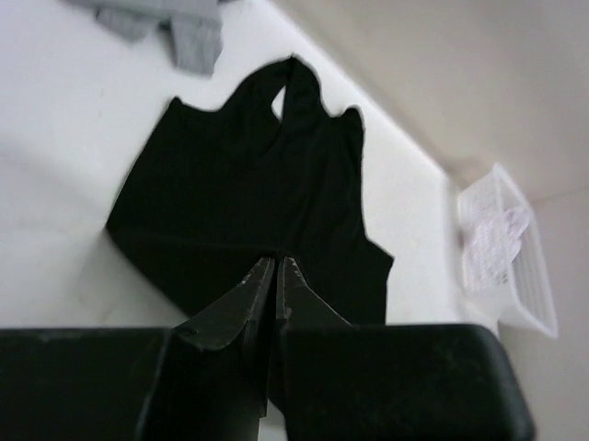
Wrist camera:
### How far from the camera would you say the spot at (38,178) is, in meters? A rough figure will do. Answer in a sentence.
From the lens, the spot at (38,178) is about 0.29 m away.

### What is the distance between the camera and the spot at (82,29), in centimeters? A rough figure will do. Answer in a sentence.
Looking through the camera, the spot at (82,29) is about 35 cm away.

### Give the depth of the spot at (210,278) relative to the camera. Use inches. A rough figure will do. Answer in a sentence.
The depth of the spot at (210,278) is 14 in.

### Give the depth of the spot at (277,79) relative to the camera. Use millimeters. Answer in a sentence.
The spot at (277,79) appears at a camera distance of 519 mm.

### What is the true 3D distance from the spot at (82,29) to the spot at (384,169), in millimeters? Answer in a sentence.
The straight-line distance between the spot at (82,29) and the spot at (384,169) is 500 mm.

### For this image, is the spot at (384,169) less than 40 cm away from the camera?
No.

